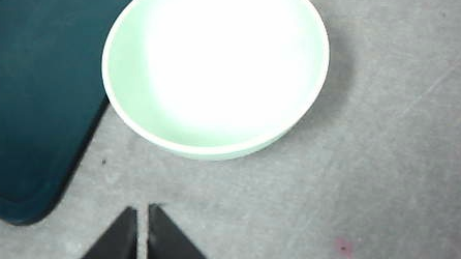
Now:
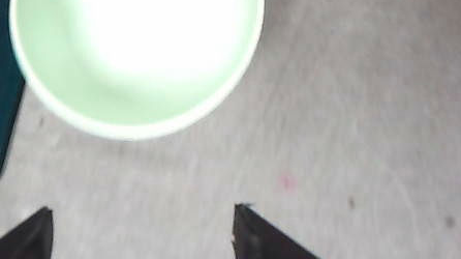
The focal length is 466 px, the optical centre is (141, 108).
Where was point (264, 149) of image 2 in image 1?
[320, 212]
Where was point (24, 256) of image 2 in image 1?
on the gripper
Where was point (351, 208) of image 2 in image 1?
out of view
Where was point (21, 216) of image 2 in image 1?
[66, 247]
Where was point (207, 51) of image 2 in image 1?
[268, 117]
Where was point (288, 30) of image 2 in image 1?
[347, 108]
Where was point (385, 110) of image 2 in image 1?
[444, 188]
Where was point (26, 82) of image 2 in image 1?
[98, 126]
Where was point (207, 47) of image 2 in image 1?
[269, 113]
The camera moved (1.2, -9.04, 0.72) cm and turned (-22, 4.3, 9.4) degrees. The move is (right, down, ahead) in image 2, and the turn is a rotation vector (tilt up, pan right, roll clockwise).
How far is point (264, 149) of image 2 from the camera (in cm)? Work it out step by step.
In image 1: (320, 212)
Lens distortion: small
Without the rotation = (320, 212) rotated by (22, -4.3, -9.4) degrees = (280, 4)
Parallax in y = 4 − 149 = -145 px
Pixels from centre = 4 − 108 = -104 px
Depth = (focal length × move down − pixels from centre × move ahead) ÷ parallax = (466 × (-9.04) − (-104) × 0.72) ÷ (-145) = (-4212.64 − (-74.88)) ÷ (-145) = -4137.76 ÷ (-145) = 28.5 cm
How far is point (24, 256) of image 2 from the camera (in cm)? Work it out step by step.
In image 1: it moves with the camera, so can't triangulate
Depth by eye ≈ 9.9 cm
